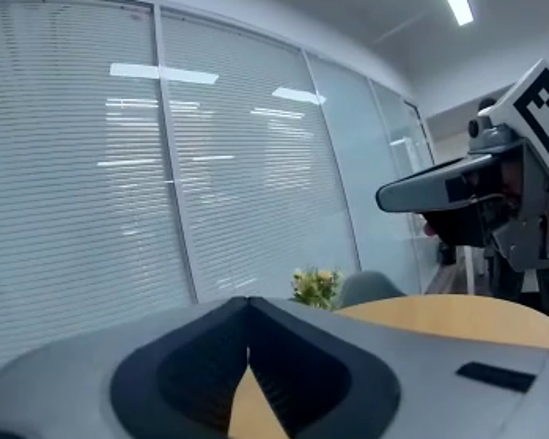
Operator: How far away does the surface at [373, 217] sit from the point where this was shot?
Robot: Close to 184.3 cm.
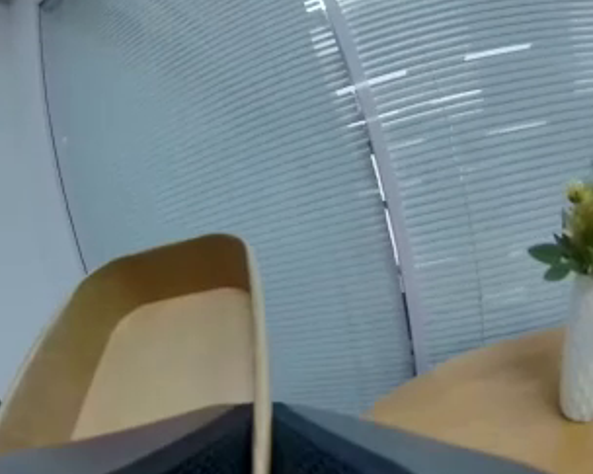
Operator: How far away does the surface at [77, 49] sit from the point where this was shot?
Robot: Close to 84.7 cm.
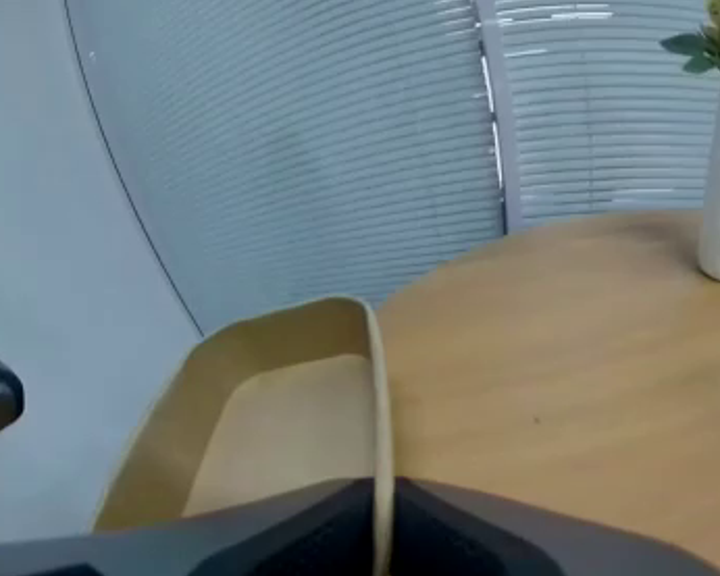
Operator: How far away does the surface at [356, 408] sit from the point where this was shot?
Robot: Close to 15.3 cm.
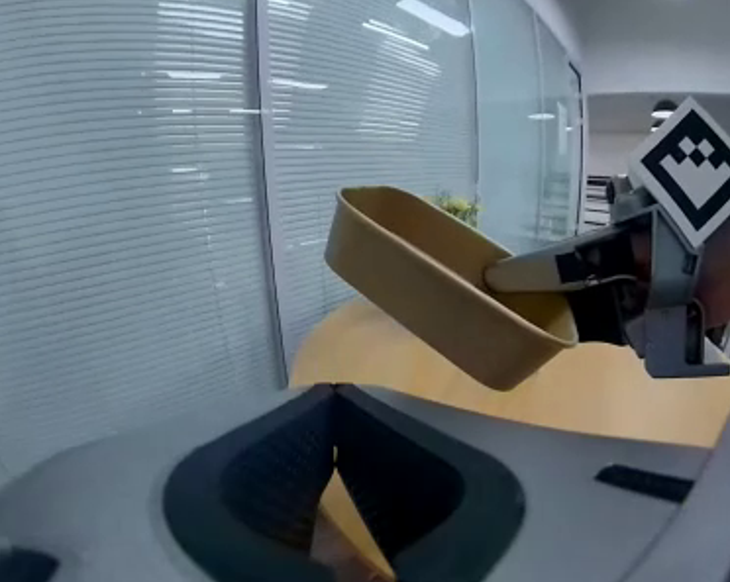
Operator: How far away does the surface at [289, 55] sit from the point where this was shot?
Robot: Close to 63.9 cm.
